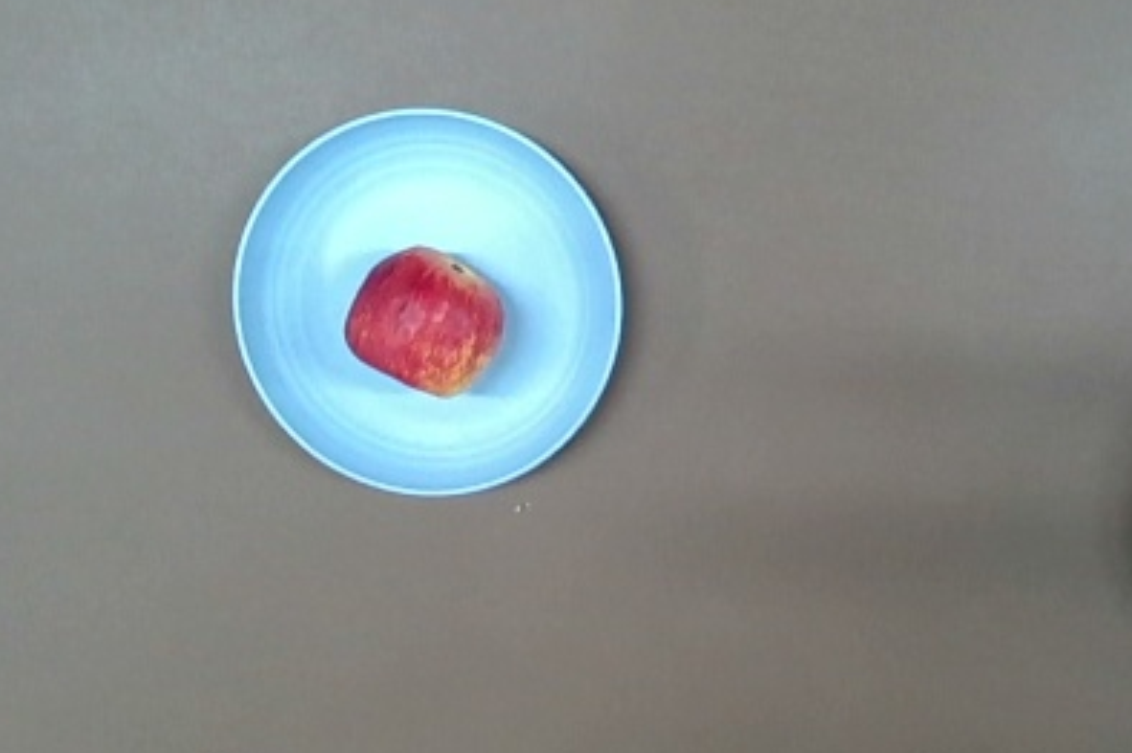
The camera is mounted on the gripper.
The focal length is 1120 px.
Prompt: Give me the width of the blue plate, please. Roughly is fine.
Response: Approx. 20 cm

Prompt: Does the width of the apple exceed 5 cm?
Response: Yep

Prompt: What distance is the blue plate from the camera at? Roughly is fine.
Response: Approx. 57 cm

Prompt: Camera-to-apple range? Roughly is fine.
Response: Approx. 52 cm

